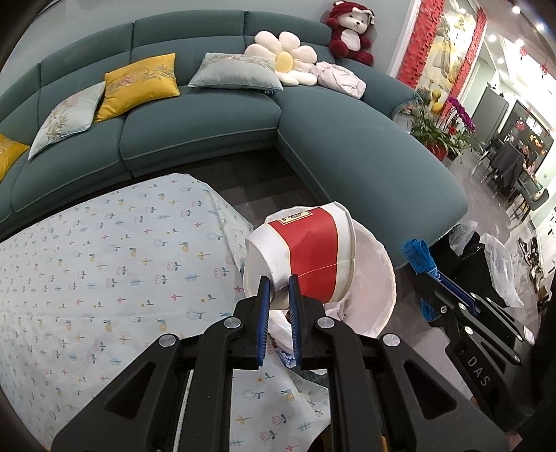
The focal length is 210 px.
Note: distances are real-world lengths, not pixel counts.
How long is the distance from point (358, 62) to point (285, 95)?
93.0 cm

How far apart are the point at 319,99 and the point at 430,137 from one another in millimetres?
1044

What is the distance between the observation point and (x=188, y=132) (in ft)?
2.35

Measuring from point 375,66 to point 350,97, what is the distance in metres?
0.63

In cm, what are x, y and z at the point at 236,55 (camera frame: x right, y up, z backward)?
(-21.8, 87.4, -82.8)

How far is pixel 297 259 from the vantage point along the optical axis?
5.28 inches

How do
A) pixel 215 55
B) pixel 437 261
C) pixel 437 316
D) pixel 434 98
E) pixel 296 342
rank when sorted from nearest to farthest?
pixel 296 342 → pixel 437 316 → pixel 437 261 → pixel 215 55 → pixel 434 98

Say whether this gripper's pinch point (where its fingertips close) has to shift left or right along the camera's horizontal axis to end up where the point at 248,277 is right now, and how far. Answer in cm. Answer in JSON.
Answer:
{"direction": "left", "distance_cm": 2.0}

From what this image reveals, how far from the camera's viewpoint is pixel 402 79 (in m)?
1.24

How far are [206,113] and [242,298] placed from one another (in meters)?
0.74

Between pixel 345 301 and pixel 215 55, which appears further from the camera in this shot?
pixel 215 55

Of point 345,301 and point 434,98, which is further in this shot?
point 434,98

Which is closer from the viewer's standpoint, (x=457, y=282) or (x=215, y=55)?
(x=457, y=282)

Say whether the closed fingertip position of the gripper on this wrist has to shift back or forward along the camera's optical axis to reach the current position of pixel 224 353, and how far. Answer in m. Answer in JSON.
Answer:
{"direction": "back", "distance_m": 0.070}

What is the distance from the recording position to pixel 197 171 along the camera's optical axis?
1.07m

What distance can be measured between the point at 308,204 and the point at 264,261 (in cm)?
96.7

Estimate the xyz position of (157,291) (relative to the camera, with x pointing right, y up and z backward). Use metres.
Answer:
(-0.182, -0.098, -0.276)

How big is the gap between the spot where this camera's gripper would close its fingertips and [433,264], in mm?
123

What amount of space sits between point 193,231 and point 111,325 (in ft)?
0.71

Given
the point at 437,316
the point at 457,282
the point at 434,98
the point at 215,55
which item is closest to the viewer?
the point at 437,316

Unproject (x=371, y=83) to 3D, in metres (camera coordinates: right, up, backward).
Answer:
(0.636, 0.969, -1.123)

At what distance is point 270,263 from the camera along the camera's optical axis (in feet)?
0.40

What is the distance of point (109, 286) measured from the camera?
0.26 metres

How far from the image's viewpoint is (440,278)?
0.13 m

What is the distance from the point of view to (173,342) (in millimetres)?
62

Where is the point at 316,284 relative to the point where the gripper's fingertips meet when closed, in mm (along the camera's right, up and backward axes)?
(28, -7, -18)

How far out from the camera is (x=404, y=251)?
0.480 feet
